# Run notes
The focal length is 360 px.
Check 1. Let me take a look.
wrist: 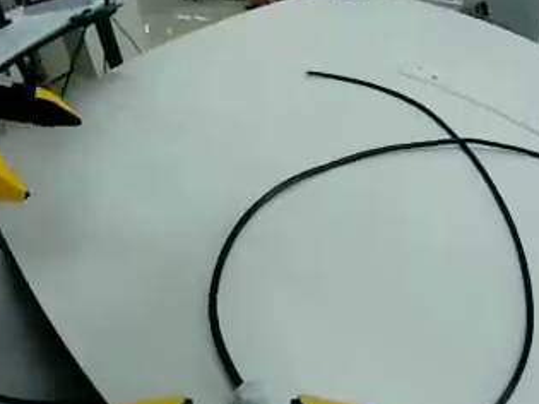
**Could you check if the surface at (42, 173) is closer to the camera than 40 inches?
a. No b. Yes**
b.

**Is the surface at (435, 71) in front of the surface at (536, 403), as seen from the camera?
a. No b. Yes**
a.

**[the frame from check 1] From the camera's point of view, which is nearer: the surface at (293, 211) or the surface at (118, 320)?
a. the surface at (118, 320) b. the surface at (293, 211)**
a.

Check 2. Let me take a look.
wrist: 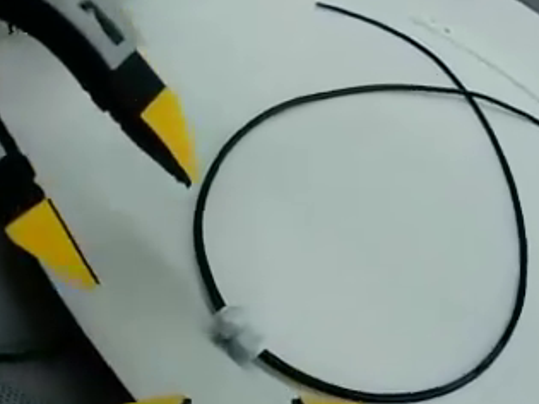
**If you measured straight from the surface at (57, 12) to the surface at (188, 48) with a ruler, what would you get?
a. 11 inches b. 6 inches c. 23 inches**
a.

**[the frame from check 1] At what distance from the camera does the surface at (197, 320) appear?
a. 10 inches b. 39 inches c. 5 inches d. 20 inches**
a.

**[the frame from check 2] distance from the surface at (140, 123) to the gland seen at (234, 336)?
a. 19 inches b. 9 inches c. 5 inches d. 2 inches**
c.

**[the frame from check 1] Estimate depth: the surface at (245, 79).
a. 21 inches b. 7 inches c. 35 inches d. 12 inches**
a.

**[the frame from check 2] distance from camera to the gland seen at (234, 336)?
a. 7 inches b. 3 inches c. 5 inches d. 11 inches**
a.

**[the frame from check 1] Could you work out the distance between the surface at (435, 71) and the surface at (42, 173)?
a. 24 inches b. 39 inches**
a.

